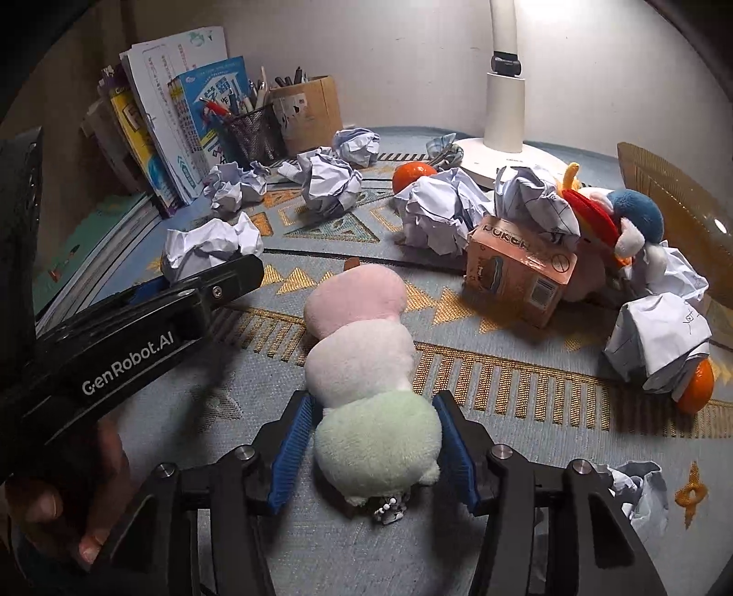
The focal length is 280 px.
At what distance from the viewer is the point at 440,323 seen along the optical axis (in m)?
0.153

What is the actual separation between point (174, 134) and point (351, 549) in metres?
0.508

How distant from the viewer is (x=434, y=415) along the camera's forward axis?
98 mm

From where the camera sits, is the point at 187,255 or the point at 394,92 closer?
the point at 187,255

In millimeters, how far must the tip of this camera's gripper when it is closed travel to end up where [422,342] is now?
42

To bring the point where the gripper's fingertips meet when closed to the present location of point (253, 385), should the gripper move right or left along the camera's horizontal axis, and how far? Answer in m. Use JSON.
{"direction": "left", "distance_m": 0.066}

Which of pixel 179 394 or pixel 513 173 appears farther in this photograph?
pixel 179 394

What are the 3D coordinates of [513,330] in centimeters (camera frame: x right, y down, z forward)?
(8.0, 0.3, 14.3)

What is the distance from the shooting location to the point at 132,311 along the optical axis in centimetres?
7.0

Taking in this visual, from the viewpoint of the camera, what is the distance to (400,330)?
0.396ft

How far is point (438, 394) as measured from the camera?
0.363 feet

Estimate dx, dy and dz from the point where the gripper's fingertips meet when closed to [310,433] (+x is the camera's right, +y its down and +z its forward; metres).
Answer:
(-0.029, 0.015, -0.005)

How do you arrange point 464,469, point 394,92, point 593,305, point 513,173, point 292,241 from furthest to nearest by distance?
1. point 394,92
2. point 292,241
3. point 593,305
4. point 513,173
5. point 464,469

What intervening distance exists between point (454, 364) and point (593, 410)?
82 millimetres

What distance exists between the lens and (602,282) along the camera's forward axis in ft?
0.433

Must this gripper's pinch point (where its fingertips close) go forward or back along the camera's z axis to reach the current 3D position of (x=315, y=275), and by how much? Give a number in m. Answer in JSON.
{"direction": "forward", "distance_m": 0.062}

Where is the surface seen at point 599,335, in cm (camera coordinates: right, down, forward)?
(14.0, 0.7, 13.0)

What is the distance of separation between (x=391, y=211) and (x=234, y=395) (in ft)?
0.616

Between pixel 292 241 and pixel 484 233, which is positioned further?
pixel 292 241

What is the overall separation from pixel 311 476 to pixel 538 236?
157 mm

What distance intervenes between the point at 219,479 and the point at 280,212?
0.256 meters

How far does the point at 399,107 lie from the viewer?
32.8 cm

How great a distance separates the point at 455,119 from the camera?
315 millimetres

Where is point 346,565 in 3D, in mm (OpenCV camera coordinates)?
(-10, 101, 86)

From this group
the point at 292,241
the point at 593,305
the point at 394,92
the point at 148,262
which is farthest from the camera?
the point at 394,92

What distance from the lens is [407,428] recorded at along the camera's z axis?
9.1cm

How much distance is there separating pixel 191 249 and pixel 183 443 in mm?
108
